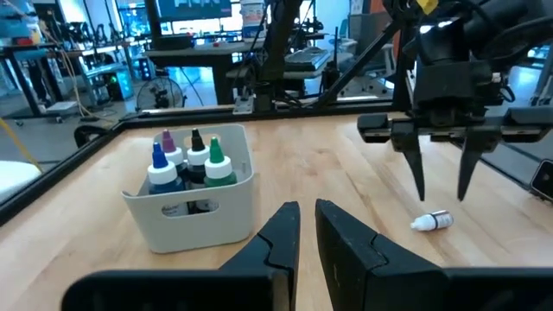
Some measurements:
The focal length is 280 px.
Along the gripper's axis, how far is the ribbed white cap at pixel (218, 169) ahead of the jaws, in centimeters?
Roughly 16.3 cm.
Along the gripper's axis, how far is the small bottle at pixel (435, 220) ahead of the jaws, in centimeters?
Roughly 17.8 cm.
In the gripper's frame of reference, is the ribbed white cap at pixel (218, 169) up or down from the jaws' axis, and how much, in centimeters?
Down: 5.1 cm.
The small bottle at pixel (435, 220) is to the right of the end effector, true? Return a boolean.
True
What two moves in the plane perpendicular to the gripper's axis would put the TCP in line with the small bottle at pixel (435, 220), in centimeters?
Right: 16.7 cm, then down: 12.0 cm.
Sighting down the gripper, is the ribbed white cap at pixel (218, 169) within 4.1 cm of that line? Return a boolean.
False
